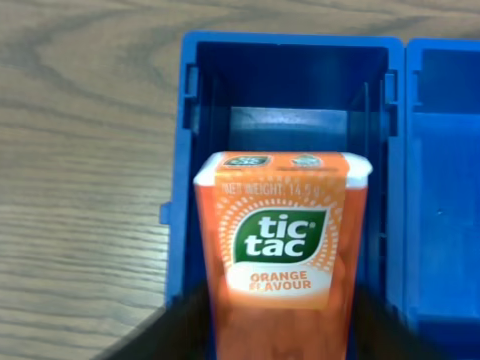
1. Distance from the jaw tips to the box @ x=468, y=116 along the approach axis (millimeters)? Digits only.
150
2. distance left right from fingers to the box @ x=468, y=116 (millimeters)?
121 right
